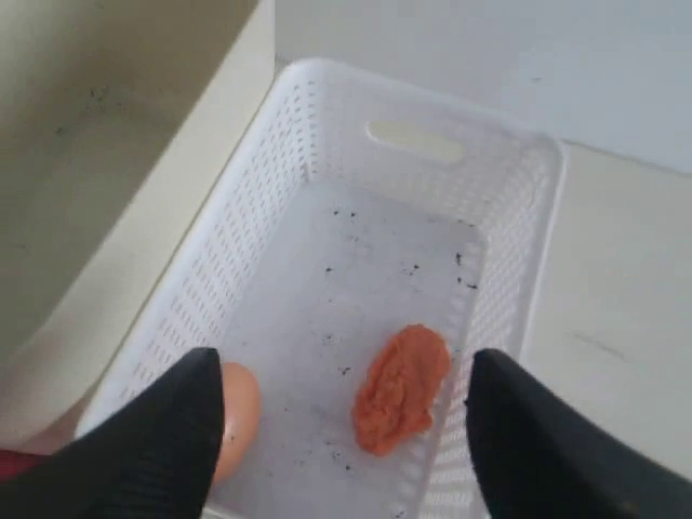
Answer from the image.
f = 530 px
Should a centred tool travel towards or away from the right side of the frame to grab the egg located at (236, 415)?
away from
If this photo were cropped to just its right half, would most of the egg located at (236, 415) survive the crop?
no
